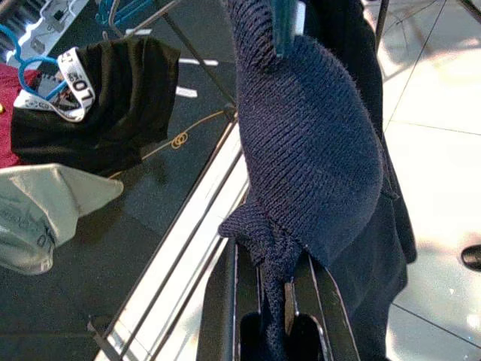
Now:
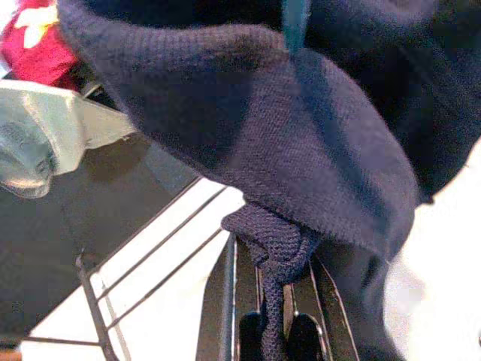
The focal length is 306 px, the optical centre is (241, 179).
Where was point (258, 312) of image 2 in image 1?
on the gripper
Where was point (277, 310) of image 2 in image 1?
moved
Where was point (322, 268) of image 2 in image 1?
on the gripper
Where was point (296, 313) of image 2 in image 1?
on the gripper
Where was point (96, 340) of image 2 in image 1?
out of view
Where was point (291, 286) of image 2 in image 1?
on the gripper
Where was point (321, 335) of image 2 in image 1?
on the gripper
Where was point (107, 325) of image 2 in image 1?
out of view
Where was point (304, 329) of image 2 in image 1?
on the gripper
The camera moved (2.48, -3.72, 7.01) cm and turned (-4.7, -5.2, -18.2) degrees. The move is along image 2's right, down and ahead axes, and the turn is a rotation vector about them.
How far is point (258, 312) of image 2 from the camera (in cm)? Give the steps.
Same point in image 1: it moves with the camera, so can't triangulate
Depth by eye ≈ 6.9 cm
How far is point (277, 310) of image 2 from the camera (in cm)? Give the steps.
Same point in image 1: it moved, so can't triangulate
Depth by eye ≈ 7.2 cm
